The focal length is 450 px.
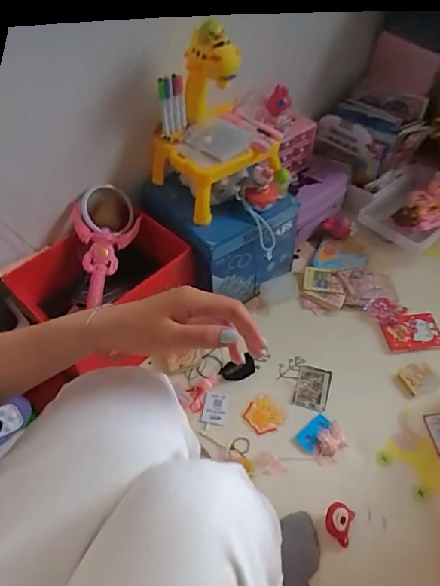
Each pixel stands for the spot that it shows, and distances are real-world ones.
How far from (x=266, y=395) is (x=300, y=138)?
0.63 m

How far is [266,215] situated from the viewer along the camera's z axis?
0.89m

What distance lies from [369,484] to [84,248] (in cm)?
66.4

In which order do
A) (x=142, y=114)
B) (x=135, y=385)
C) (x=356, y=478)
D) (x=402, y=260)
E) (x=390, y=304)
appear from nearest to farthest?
(x=135, y=385) < (x=356, y=478) < (x=142, y=114) < (x=390, y=304) < (x=402, y=260)

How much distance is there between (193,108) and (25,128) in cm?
33.2

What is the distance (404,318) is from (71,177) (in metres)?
0.73

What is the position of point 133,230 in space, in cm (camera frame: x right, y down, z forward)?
(-17.1, -12.5, 88.6)

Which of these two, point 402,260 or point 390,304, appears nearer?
point 390,304

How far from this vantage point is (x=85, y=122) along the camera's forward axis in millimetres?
851

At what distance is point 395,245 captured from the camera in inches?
42.66

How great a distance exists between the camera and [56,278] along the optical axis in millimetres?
861

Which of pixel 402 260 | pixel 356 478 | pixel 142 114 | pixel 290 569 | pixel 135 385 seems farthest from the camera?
pixel 402 260

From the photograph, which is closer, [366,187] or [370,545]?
[370,545]

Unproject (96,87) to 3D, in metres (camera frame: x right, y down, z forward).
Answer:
(-0.229, -0.380, 0.826)

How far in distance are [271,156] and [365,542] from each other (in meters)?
0.71

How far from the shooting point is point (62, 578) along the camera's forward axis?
347 mm

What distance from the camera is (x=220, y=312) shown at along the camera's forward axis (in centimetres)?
37.1

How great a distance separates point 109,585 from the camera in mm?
327

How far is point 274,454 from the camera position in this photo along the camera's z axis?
784mm

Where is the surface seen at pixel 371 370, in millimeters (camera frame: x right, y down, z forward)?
(301, 155, 889)

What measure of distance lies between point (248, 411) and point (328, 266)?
0.41 metres

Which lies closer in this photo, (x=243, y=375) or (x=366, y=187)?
(x=243, y=375)

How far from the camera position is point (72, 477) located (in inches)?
14.74
